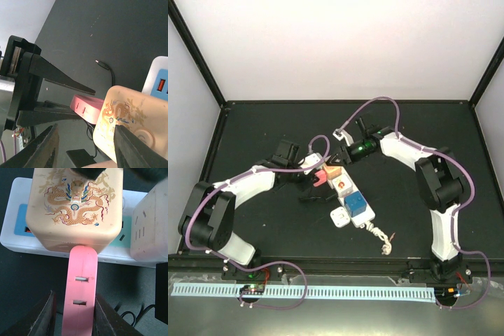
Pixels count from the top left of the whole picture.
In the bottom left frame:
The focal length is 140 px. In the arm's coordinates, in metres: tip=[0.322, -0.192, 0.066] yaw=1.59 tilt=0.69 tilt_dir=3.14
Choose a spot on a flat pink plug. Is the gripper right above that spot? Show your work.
Flat pink plug: at (80, 290)
Going straight down, the gripper lands at: (73, 300)
Error right in the picture ~ 0.004 m
Error up in the picture ~ 0.007 m
Picture right, in the arm's axes = (cos(yaw), sin(yaw)) = (cos(1.59), sin(1.59)) = (-0.019, 1.000)
Picture up, in the arm's axes = (-sin(yaw), cos(yaw)) = (-1.000, -0.019)
Move = error right * picture right + error up * picture up = 0.004 * (-0.019, 1.000) + 0.007 * (-1.000, -0.019) = (-0.007, 0.004) m
New position = tip + move = (0.322, -0.192) + (-0.007, 0.004) = (0.315, -0.188) m
Length of the move = sqrt((-0.007)**2 + 0.004**2) = 0.008 m
Lined up (within 0.02 m)? 0.008 < 0.02, so yes
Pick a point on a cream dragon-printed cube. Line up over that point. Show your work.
Cream dragon-printed cube: at (76, 206)
Going straight down, the gripper lands at: (73, 300)
Error right in the picture ~ 0.001 m
Error up in the picture ~ 0.053 m
Picture right, in the arm's axes = (cos(yaw), sin(yaw)) = (cos(1.59), sin(1.59)) = (-0.019, 1.000)
Picture up, in the arm's axes = (-sin(yaw), cos(yaw)) = (-1.000, -0.019)
Move = error right * picture right + error up * picture up = 0.001 * (-0.019, 1.000) + 0.053 * (-1.000, -0.019) = (-0.053, 0.000) m
New position = tip + move = (0.322, -0.192) + (-0.053, 0.000) = (0.269, -0.192) m
Length of the move = sqrt((-0.053)**2 + 0.000**2) = 0.053 m
Lined up to begin with (within 0.02 m)? 0.053 >= 0.02, so no
